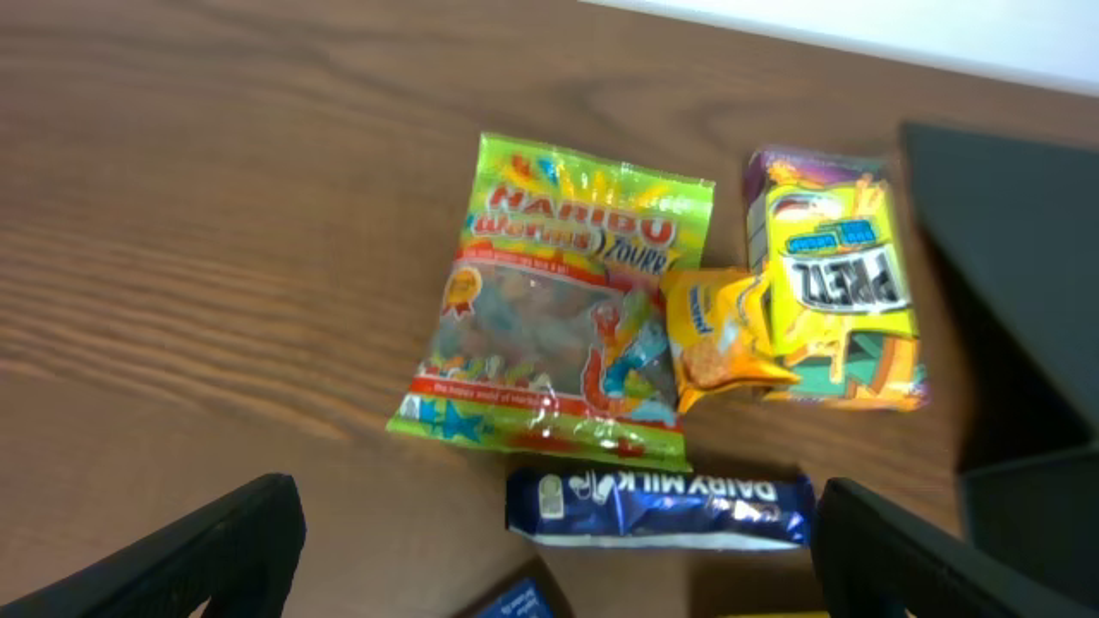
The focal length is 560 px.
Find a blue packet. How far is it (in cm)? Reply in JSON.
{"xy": [586, 507], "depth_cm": 25.1}
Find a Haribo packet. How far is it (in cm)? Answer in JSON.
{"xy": [543, 375], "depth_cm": 27.2}
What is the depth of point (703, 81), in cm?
39.4
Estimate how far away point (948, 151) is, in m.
0.379
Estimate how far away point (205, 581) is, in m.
0.072
